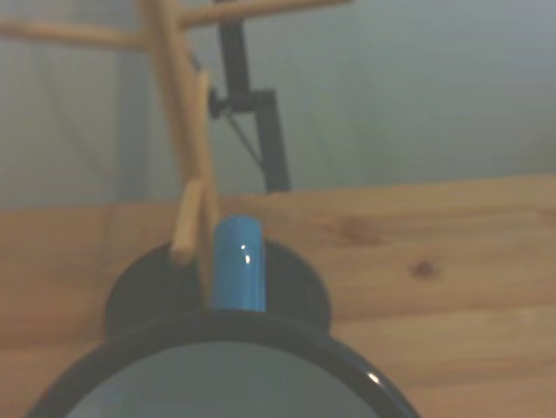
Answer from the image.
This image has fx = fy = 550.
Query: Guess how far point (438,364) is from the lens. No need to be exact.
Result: It's roughly 359 mm from the lens.
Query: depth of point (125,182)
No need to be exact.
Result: Roughly 828 mm.
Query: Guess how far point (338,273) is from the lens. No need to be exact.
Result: About 423 mm from the camera.
